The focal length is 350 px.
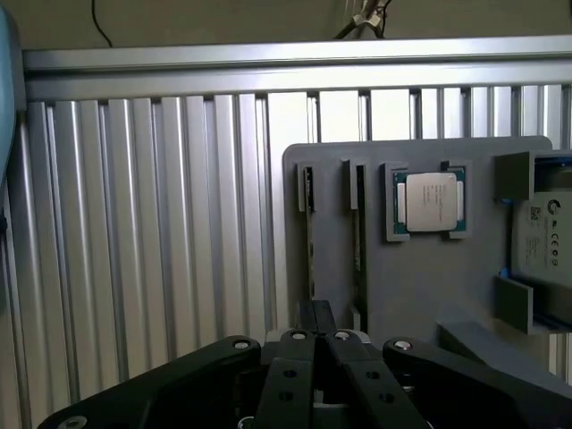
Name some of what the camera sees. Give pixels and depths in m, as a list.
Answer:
- ram (309,241): 0.251 m

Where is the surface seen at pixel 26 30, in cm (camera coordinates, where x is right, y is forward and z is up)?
(-82.4, 110.8, 59.8)

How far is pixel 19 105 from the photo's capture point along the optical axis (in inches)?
9.43

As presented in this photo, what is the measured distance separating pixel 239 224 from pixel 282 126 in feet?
0.274

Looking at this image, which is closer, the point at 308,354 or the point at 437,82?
the point at 308,354

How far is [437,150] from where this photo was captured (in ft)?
0.881

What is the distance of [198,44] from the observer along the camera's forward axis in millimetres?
267

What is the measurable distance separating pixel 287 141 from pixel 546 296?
0.693 ft

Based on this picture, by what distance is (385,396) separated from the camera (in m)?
0.076

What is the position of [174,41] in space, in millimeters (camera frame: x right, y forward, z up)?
(-352, 1110, 564)

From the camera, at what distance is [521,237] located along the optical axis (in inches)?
10.08

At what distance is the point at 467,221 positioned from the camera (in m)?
0.260

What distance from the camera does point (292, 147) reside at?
0.876 feet

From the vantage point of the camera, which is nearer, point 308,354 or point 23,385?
point 308,354

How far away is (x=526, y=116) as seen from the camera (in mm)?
277

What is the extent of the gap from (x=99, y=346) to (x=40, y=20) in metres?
1.273

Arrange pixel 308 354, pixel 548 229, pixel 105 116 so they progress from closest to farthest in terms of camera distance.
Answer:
pixel 308 354
pixel 548 229
pixel 105 116

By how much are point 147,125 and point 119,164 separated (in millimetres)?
37
